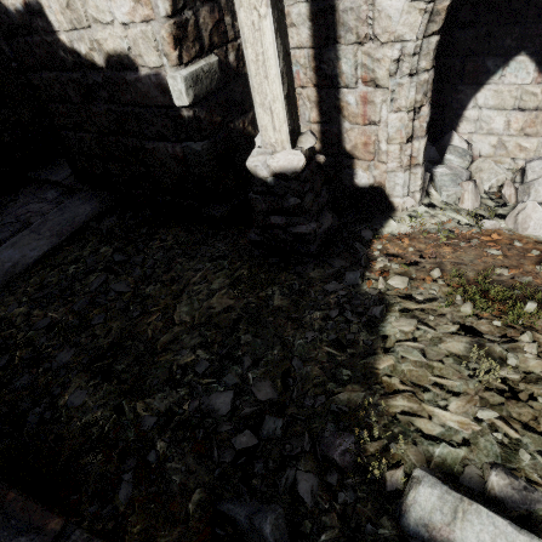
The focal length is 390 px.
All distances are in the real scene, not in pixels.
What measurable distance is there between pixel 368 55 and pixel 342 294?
7.87 ft

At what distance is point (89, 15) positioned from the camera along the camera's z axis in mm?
3911

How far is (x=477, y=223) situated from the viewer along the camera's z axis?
4719 mm

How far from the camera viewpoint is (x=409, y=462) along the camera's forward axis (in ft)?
7.66

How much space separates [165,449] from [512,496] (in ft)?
6.78

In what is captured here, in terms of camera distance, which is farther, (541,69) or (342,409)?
(541,69)

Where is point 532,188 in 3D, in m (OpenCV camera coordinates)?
(3.16, -1.01, 4.88)

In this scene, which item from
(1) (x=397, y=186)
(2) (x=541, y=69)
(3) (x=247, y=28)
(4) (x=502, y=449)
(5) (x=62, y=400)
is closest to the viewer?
(4) (x=502, y=449)

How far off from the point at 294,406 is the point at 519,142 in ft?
20.8

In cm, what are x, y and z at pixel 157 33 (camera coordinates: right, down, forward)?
(-110, -229, 362)

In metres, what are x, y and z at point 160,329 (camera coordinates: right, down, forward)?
(-1.06, 0.55, 3.64)

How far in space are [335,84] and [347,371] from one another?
3.09 meters

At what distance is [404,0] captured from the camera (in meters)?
3.43

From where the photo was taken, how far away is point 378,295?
355 cm

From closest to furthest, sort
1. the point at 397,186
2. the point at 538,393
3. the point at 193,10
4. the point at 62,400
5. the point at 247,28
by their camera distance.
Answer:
the point at 538,393, the point at 247,28, the point at 62,400, the point at 193,10, the point at 397,186

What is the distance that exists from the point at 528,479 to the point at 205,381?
2.10 metres

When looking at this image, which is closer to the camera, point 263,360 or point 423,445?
point 423,445

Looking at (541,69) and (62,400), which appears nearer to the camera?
(62,400)

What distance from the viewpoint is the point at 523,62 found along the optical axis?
5.91 m

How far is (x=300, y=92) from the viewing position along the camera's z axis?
4.52 meters

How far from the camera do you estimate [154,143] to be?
4.68 meters

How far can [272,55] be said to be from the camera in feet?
9.75

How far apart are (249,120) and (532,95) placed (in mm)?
4515
